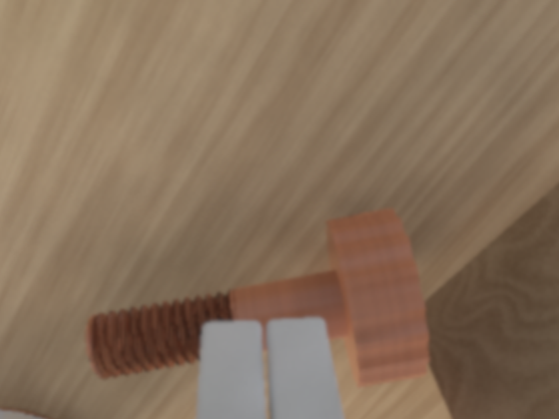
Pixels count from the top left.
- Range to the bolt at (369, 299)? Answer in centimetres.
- Approximately 11.3 cm.
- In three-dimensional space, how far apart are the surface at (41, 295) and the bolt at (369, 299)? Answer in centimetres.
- Approximately 8.6 cm.
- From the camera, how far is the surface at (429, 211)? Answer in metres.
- Approximately 0.144 m.
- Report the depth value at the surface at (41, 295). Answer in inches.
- Approximately 5.7 in.
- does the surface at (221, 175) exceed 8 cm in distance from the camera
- Yes.
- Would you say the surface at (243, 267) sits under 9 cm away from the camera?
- No.
